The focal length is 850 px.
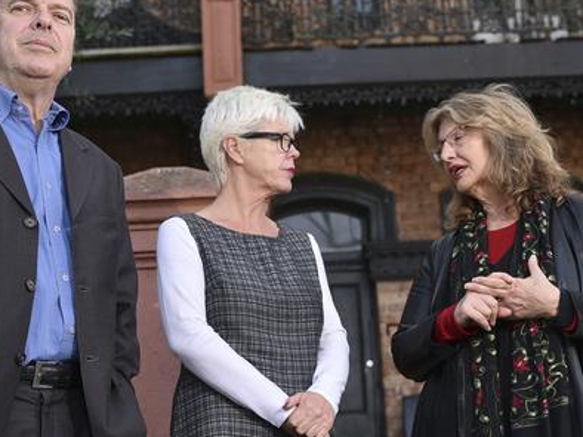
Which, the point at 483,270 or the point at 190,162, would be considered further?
the point at 190,162

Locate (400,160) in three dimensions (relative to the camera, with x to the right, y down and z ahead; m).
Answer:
(1.31, -0.69, 10.32)

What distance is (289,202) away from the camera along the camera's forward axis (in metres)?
10.2

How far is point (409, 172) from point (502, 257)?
25.6 feet

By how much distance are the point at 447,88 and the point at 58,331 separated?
8.07m

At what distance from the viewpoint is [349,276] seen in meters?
10.1

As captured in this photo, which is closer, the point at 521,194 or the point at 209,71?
the point at 521,194

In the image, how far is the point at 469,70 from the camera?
9.37 meters

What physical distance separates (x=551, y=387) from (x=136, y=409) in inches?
42.7

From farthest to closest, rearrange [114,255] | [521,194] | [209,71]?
[209,71] → [521,194] → [114,255]

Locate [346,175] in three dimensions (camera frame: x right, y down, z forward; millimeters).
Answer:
(661, -509, 10223)

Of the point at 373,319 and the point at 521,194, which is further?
the point at 373,319

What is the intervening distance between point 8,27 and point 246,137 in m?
0.79

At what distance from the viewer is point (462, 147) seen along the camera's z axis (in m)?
2.63

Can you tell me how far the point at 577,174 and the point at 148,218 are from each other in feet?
26.8

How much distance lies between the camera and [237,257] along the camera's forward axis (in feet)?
8.18

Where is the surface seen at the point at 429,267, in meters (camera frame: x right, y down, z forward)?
(0.45, 0.16, 2.77)

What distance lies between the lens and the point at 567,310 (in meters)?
2.25

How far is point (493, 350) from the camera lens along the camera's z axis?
238 cm

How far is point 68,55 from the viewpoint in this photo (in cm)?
223

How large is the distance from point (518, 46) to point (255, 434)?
26.3 ft

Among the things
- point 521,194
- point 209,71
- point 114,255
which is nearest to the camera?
point 114,255

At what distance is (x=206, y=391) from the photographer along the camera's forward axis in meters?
2.34
